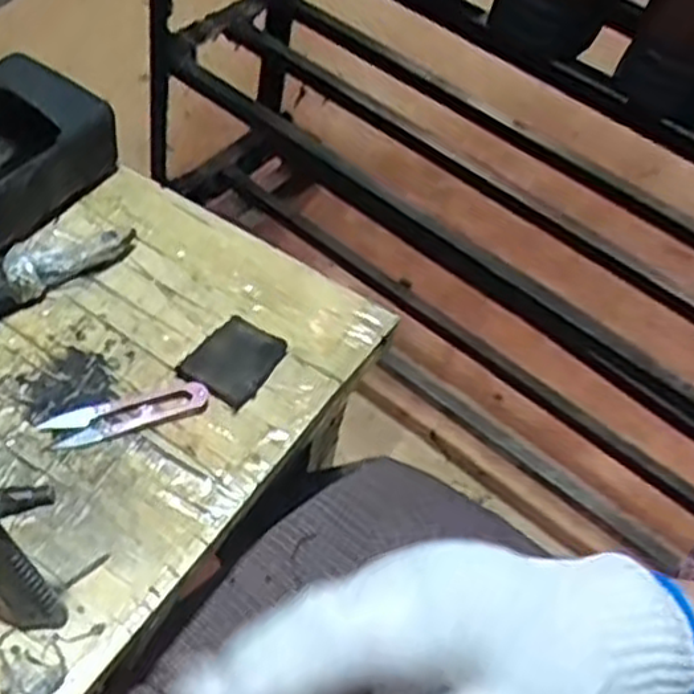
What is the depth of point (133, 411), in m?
0.552
